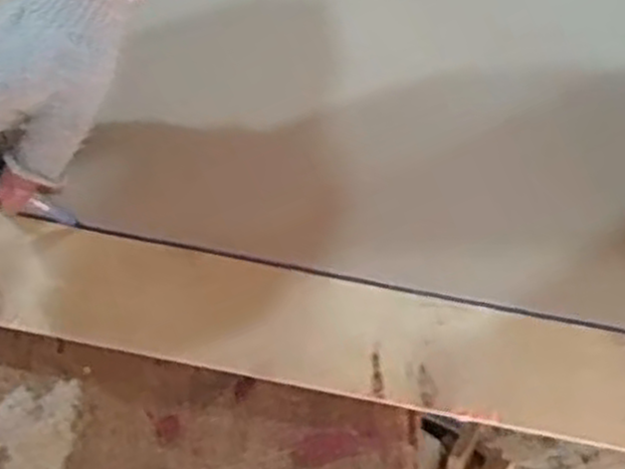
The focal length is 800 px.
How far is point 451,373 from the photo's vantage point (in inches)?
18.38

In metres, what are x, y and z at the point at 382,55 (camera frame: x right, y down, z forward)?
(0.045, -0.114, 0.502)

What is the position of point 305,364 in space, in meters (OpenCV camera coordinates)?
(-0.004, 0.076, 0.468)

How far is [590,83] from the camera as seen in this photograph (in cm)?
50.2

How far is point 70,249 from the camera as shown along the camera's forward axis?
477 millimetres

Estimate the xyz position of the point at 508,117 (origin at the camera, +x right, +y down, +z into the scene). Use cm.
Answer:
(12.1, -7.3, 49.5)

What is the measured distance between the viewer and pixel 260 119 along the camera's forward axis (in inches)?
19.48

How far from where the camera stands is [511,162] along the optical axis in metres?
0.490

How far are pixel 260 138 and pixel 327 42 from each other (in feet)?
0.257

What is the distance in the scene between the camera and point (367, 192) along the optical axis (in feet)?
1.587

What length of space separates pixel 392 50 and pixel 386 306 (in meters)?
0.162

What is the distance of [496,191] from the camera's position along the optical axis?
1.597ft

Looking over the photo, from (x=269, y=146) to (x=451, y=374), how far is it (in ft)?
0.570

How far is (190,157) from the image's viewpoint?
19.22 inches

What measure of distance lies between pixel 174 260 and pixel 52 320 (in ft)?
0.262

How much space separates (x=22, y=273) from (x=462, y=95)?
0.289 meters

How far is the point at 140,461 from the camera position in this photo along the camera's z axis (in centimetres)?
47.5

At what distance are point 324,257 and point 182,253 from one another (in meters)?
0.085
